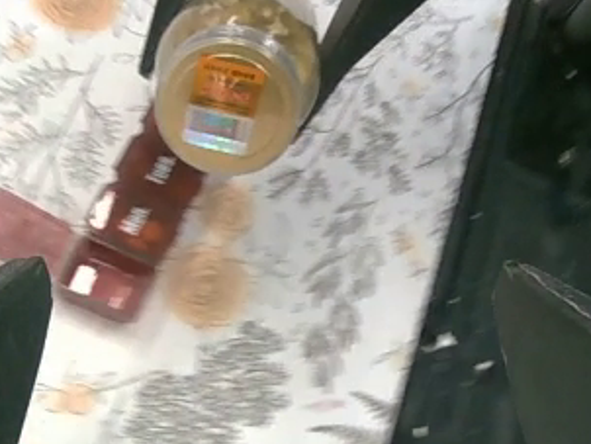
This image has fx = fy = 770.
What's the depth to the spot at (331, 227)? 40.1 centimeters
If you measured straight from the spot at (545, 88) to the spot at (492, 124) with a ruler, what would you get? 4.8 centimeters
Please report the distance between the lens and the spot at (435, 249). 41.6 centimeters
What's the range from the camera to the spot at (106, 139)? 38.0 centimeters
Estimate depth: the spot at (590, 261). 44.5 centimeters
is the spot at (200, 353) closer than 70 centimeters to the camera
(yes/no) yes
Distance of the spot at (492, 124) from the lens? 45.8 centimeters
